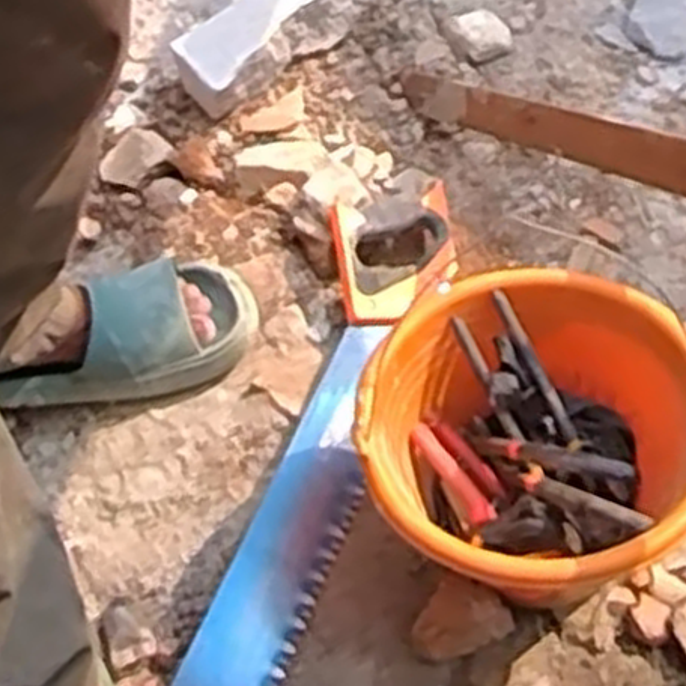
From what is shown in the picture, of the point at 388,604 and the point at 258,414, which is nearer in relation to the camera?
the point at 388,604

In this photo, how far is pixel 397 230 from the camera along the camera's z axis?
1.10 m

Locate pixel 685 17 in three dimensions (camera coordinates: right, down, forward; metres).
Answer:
(0.387, -0.368, 1.284)

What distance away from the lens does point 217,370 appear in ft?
3.39

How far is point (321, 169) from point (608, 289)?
1.229 ft

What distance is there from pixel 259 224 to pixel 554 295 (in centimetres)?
37.2

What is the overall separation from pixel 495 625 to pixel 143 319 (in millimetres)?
397

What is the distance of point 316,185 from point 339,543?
13.69 inches

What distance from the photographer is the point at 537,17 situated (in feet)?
4.26

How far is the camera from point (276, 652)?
904 mm

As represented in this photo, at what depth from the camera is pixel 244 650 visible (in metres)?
0.90

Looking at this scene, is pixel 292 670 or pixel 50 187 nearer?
pixel 50 187

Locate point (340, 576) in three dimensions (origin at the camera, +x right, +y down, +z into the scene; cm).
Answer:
(-0.1, 18.4, 93.0)

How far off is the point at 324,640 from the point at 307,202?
0.41 meters

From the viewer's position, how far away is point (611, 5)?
1.31 metres

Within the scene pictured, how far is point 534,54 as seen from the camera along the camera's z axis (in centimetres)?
126.0

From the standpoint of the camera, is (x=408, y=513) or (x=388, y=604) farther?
(x=388, y=604)

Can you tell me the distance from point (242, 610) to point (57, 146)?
0.39 metres

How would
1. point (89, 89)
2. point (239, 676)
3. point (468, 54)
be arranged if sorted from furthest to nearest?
point (468, 54) > point (239, 676) > point (89, 89)

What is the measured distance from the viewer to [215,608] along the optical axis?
913 mm

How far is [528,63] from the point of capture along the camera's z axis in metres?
1.25

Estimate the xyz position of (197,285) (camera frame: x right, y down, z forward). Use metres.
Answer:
(-0.133, -0.054, 1.071)

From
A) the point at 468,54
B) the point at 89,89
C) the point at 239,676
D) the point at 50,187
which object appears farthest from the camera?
the point at 468,54
